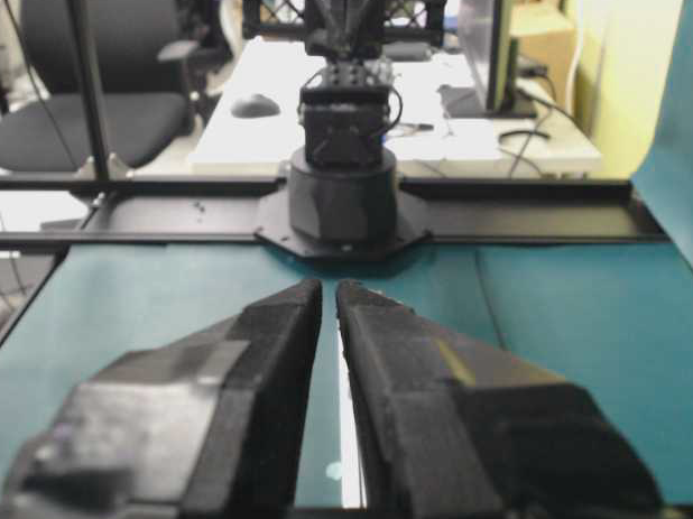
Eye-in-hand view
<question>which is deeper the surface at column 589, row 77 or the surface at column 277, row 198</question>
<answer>surface at column 589, row 77</answer>
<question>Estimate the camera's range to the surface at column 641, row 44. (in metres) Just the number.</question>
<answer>1.68</answer>
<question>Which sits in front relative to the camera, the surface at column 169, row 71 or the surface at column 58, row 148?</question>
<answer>surface at column 58, row 148</answer>
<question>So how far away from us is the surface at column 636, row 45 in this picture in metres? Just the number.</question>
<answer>1.70</answer>
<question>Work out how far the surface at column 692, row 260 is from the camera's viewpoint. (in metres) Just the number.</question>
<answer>0.70</answer>
